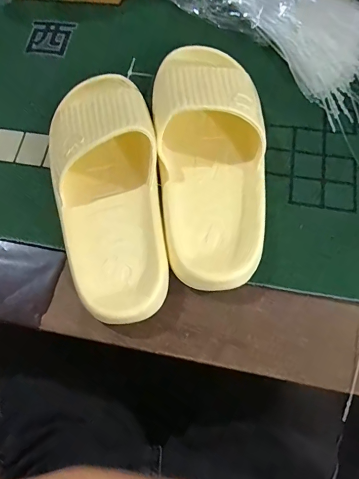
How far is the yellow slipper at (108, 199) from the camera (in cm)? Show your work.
Edges: (94, 76), (120, 325)
Physical size parallel to the image plane ≈ 22.5 cm
Size in pixels = √((120 - 94)² + (325 - 76)²) = 250 px
Focal length ≈ 370 px
Depth = focal length × physical size / size in pixels = 370 × 22.5 / 250 = 33.3 cm
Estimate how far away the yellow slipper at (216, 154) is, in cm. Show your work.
Edges: (200, 46), (225, 290)
Physical size parallel to the image plane ≈ 22.2 cm
Size in pixels = √((225 - 200)² + (290 - 46)²) = 245 px
Depth = focal length × physical size / size in pixels = 370 × 22.2 / 245 = 33.5 cm
